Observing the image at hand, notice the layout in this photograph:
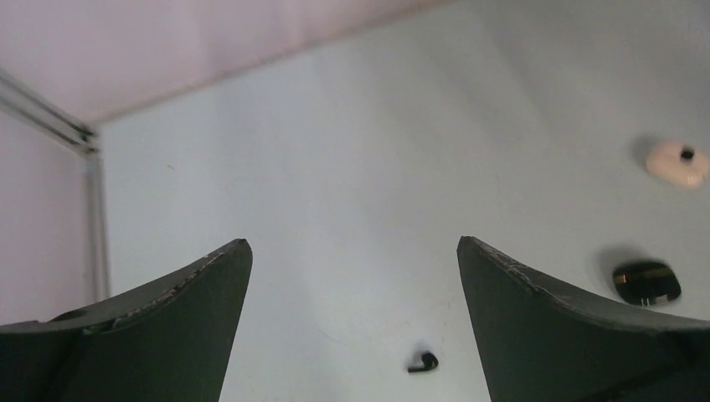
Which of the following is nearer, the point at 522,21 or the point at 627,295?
the point at 627,295

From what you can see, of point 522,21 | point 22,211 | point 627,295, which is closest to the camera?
point 627,295

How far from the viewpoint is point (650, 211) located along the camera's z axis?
1.268ft

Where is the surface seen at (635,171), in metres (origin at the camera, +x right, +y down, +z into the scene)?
(0.315, -0.034, 0.404)

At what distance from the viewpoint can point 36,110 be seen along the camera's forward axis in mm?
481

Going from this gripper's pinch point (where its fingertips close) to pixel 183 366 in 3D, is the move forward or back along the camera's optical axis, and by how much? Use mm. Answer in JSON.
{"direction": "back", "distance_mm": 55}

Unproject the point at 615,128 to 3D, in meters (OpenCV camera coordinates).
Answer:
(0.308, -0.087, 0.426)

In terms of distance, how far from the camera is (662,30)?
467 millimetres

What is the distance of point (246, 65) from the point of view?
533 mm

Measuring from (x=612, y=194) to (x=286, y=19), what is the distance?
0.463 m

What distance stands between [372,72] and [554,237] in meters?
0.312

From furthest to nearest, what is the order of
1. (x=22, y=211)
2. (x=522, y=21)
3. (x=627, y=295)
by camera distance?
(x=522, y=21) → (x=22, y=211) → (x=627, y=295)

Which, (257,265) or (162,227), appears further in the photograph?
(162,227)

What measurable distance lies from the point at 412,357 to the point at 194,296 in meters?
0.309

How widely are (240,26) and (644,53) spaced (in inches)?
20.81

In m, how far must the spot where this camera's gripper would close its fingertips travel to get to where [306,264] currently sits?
0.272

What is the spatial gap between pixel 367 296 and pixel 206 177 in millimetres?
259

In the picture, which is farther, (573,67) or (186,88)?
(186,88)

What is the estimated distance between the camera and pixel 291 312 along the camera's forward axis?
39.2 cm

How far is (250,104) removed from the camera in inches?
19.84

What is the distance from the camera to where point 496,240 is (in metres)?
0.394

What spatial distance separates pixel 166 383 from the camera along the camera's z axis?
8.6 centimetres

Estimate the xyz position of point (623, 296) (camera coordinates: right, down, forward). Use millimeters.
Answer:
(260, 93, 349)

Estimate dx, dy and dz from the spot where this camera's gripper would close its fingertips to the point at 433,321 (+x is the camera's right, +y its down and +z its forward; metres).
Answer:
(0.080, 0.105, 0.223)

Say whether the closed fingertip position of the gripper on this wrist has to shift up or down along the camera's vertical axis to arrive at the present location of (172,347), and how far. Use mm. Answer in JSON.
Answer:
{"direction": "down", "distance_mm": 17}

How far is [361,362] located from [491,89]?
0.367m

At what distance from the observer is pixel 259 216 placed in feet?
1.438
